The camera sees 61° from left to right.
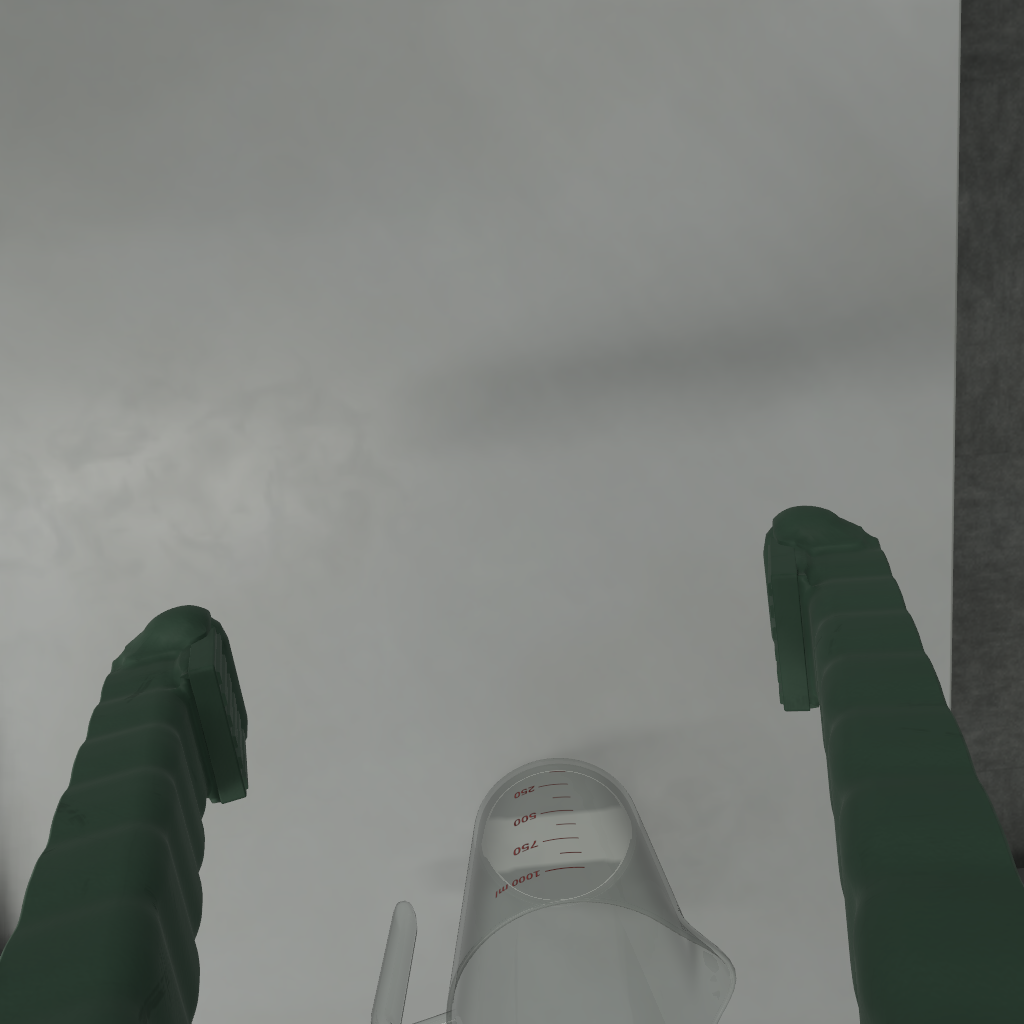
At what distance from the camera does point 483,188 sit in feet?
1.490

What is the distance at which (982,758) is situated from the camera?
4.447ft

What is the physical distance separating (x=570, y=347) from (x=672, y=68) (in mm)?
148

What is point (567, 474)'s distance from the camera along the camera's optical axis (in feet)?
1.596

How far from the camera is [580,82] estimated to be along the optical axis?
1.459ft

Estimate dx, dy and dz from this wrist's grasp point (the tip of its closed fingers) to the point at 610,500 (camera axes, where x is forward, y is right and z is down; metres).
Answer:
(0.258, 0.058, -0.037)

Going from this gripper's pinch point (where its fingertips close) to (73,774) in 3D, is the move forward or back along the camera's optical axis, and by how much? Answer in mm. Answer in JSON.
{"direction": "back", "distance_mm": 78}

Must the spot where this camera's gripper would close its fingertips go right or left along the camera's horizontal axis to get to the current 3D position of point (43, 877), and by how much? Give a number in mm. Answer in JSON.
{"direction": "left", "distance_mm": 62}

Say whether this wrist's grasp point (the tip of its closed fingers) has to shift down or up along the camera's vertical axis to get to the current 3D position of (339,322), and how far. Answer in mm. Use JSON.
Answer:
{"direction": "up", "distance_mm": 132}

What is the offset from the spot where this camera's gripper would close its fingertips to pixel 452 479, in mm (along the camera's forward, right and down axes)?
(254, -30, -49)

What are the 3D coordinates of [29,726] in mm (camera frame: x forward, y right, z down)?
(510, -281, 125)

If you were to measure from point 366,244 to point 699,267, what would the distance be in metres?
0.176

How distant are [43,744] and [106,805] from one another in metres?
0.438

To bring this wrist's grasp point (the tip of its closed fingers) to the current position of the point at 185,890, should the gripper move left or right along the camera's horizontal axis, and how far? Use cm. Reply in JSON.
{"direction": "left", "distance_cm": 5.0}

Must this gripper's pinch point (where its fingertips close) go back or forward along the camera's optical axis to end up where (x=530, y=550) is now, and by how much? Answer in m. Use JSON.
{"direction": "forward", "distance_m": 0.263}

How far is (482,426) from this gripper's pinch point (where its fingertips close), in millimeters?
260

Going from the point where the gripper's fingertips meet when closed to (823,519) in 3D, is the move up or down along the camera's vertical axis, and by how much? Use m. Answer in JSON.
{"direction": "up", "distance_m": 0.029}

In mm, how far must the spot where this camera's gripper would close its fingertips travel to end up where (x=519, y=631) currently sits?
276

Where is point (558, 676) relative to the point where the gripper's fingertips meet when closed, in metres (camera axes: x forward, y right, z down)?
(0.279, 0.030, 0.065)

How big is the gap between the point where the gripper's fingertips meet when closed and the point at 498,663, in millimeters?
283
